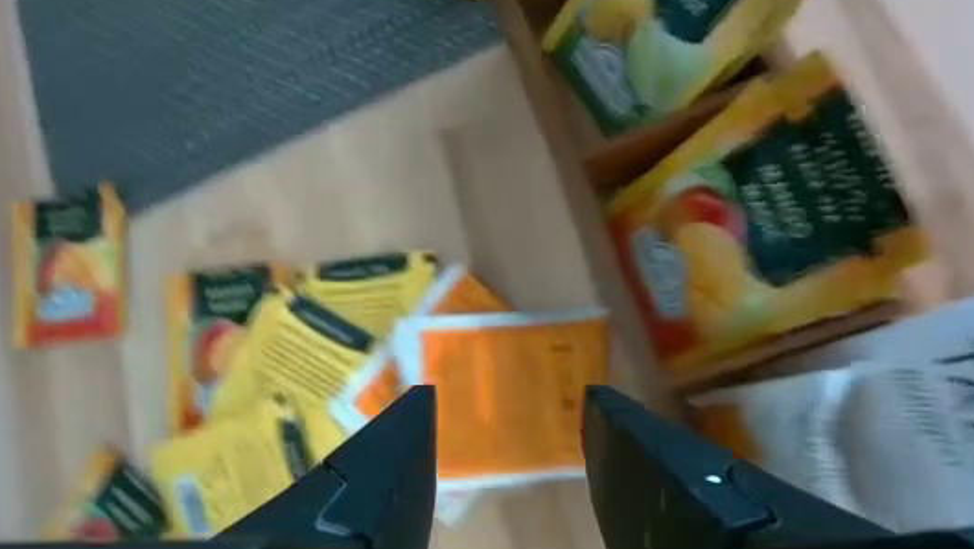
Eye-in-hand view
### How far away is the orange sachet at 496,409 from the hand's fingertips? Tell me briefly.
The distance from the fingertips to the orange sachet at 496,409 is 11.8 centimeters.

